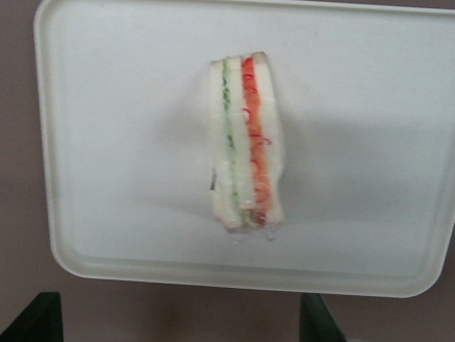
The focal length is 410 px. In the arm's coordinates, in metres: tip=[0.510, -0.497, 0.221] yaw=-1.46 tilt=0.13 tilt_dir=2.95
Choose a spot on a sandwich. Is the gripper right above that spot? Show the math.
Sandwich: at (242, 144)
Going straight down, the gripper lands at: (208, 157)
Error right in the picture: about 0.027 m
Error up in the picture: about 0.029 m
Picture right, in the arm's axes = (cos(yaw), sin(yaw)) = (cos(-1.46), sin(-1.46)) = (0.111, -0.994)
Picture up, in the arm's axes = (-sin(yaw), cos(yaw)) = (0.994, 0.111)
Move = error right * picture right + error up * picture up = 0.027 * (0.111, -0.994) + 0.029 * (0.994, 0.111) = (0.032, -0.024) m
Goal = tip + move = (0.510, -0.497) + (0.032, -0.024) = (0.542, -0.521) m
Distance to move = sqrt(0.032^2 + (-0.024)^2) = 0.040 m
Lined up (within 0.02 m)? 0.040 >= 0.02, so no
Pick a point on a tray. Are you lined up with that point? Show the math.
Tray: at (97, 121)
Going straight down, the gripper lands at: (208, 157)
Error right in the picture: about -0.100 m
Error up in the picture: about 0.033 m
Picture right, in the arm's axes = (cos(yaw), sin(yaw)) = (cos(-1.46), sin(-1.46)) = (0.111, -0.994)
Picture up, in the arm's axes = (-sin(yaw), cos(yaw)) = (0.994, 0.111)
Move = error right * picture right + error up * picture up = -0.100 * (0.111, -0.994) + 0.033 * (0.994, 0.111) = (0.022, 0.103) m
Goal = tip + move = (0.510, -0.497) + (0.022, 0.103) = (0.532, -0.394) m
Distance to move = sqrt(0.022^2 + 0.103^2) = 0.105 m
Lined up (within 0.02 m)? 0.105 >= 0.02, so no
